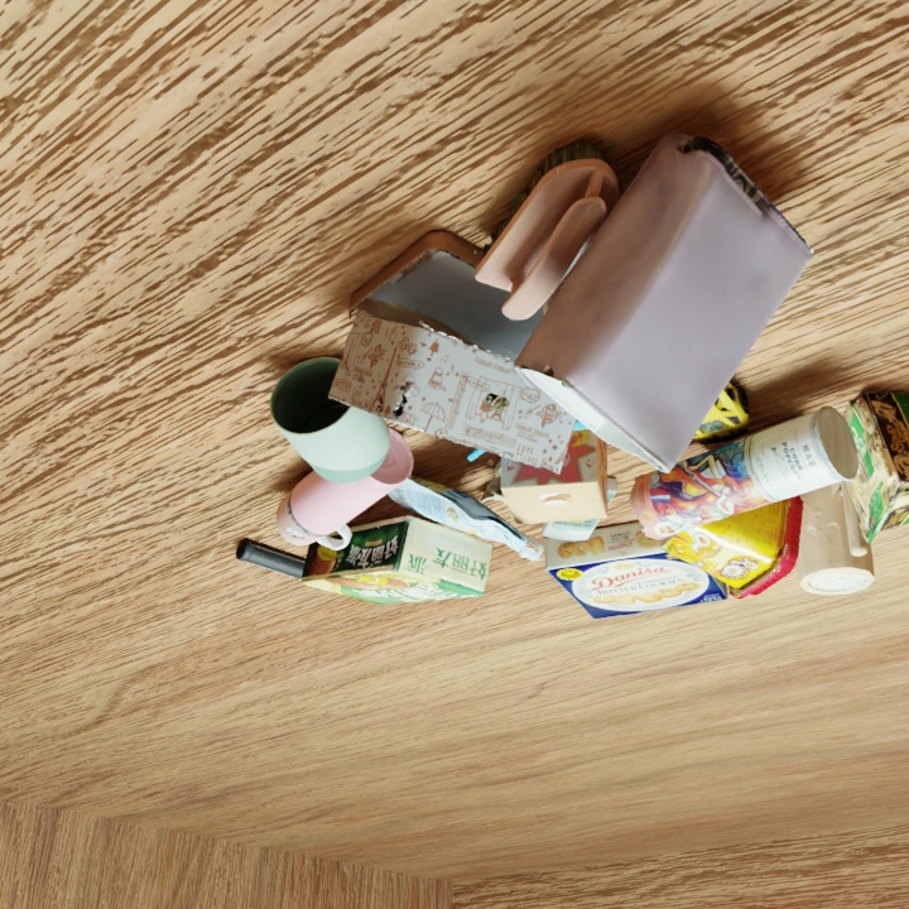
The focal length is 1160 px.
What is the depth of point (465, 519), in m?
1.163
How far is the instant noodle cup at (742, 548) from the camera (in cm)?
124.4
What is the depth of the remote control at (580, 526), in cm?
129.6
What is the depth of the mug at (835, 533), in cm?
124.5
